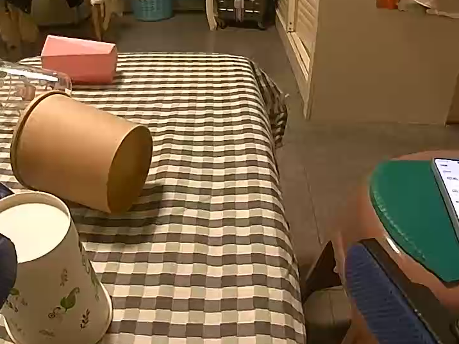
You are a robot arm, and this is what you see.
Query: If you set aside whichever of the brown paper cup at <80, 147> and the white paper cup at <49, 271> is farther from the camera, is the brown paper cup at <80, 147> what remains?
Result: No.
Query: Sorting by position in the frame with the highest in the image listed first, which of the brown paper cup at <80, 147> or the white paper cup at <49, 271> comes first?
Result: The brown paper cup.
Query: If a horizontal line swept down the image from its top edge, which would it touch first, the brown paper cup at <80, 147> or the white paper cup at <49, 271>?
Result: The brown paper cup.
